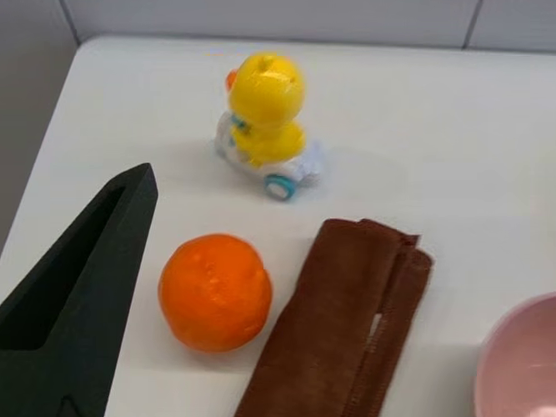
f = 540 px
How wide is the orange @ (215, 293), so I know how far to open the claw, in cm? Roughly 6.9 cm.
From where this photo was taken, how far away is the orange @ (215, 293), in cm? Roughly 32.8 cm.
